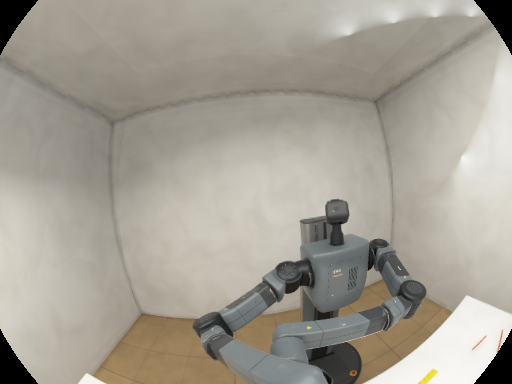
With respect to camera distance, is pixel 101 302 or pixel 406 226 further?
pixel 406 226

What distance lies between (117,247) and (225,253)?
4.512 ft

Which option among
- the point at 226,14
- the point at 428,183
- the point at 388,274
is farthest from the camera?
the point at 428,183

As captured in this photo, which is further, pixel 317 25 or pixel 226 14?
pixel 317 25

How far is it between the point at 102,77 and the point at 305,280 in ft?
6.574

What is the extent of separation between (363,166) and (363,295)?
1.662 m

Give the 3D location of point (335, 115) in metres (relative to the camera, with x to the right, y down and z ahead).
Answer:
(0.958, -0.922, 1.821)

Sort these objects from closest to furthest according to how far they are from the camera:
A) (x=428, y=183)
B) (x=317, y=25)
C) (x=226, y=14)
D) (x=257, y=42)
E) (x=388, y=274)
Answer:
(x=388, y=274) → (x=226, y=14) → (x=317, y=25) → (x=257, y=42) → (x=428, y=183)

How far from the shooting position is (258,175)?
1.753m

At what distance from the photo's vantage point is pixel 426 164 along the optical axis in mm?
1245

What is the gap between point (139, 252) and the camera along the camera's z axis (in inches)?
65.01

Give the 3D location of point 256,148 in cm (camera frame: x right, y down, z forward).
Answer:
(0.5, -44.5, 175.2)

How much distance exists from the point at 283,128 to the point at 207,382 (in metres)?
2.539

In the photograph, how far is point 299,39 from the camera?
36.90 inches

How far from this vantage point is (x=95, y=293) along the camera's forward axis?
100.1 cm

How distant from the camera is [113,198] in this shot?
5.337 feet

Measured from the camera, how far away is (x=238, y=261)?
1.736 meters

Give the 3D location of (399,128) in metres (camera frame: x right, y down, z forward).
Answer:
(1.784, -0.789, 1.558)

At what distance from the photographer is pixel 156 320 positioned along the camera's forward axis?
155.1cm

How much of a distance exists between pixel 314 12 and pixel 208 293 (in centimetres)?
270.1

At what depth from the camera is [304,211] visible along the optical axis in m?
1.787

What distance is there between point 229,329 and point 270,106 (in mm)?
1931
